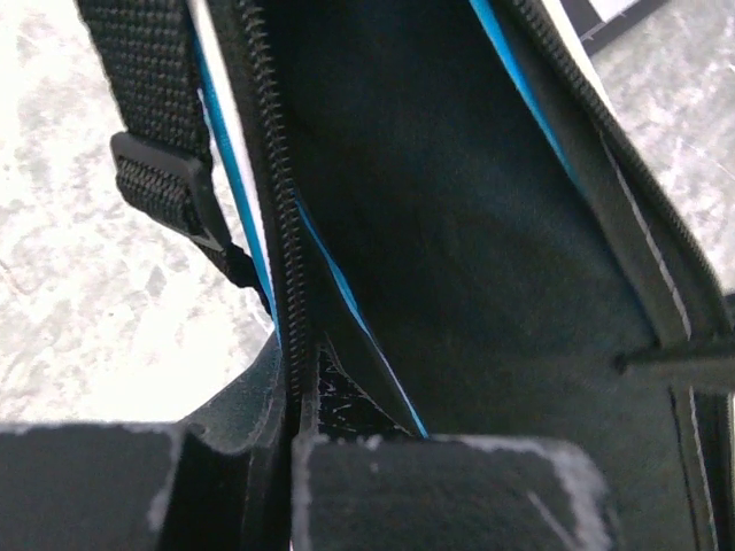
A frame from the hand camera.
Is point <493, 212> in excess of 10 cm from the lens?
Yes.
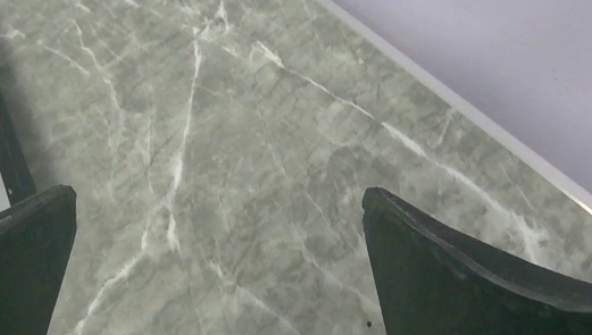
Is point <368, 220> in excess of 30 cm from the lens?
No.
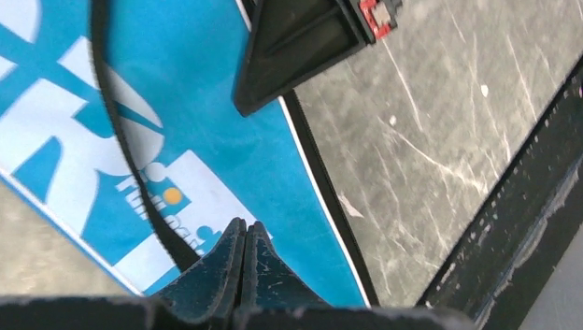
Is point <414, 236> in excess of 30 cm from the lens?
Yes.
